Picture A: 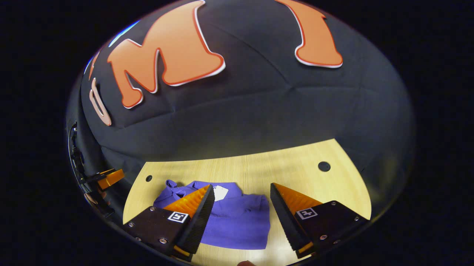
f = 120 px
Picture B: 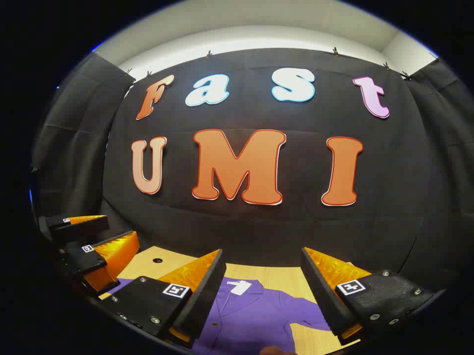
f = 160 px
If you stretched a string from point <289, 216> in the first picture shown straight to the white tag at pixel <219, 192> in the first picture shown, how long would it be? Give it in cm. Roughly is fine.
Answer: Approximately 34 centimetres
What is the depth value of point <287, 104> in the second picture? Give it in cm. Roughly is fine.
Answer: Approximately 52 centimetres
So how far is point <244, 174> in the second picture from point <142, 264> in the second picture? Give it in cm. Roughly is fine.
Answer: Approximately 70 centimetres
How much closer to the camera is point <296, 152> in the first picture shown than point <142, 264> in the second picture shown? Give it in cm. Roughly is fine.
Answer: 12 centimetres
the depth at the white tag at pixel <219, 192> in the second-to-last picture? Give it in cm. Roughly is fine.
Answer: Approximately 36 centimetres
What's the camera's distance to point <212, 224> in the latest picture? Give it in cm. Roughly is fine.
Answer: Approximately 64 centimetres
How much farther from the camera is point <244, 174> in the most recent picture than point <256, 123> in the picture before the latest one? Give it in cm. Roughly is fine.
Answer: 23 centimetres
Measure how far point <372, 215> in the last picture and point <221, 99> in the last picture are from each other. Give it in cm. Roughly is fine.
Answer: Approximately 86 centimetres
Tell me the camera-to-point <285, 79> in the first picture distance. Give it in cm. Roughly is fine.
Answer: Approximately 23 centimetres
